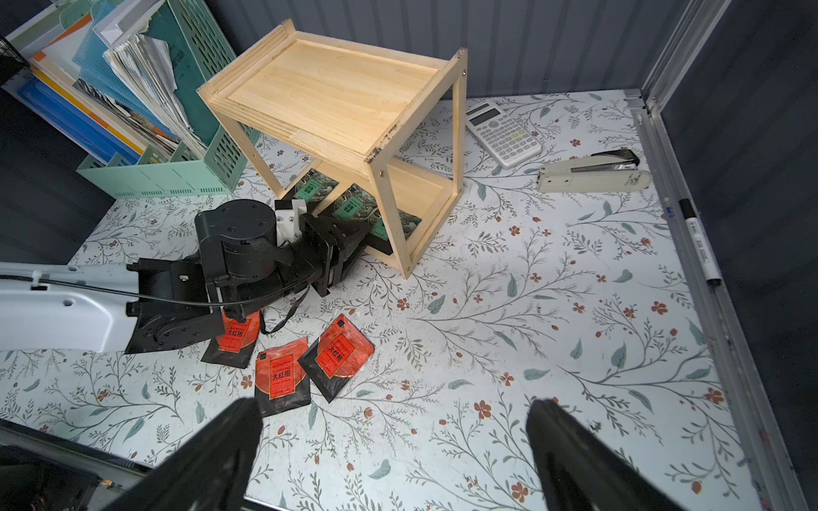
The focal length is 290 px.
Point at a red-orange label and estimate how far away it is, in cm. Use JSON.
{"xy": [339, 350], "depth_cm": 41.0}
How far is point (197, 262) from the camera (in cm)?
31.8
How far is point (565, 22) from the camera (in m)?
0.52
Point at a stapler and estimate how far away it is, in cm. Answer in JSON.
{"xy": [606, 171], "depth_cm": 44.9}
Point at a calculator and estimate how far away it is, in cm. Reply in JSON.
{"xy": [507, 141], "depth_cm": 53.5}
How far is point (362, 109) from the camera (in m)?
0.32
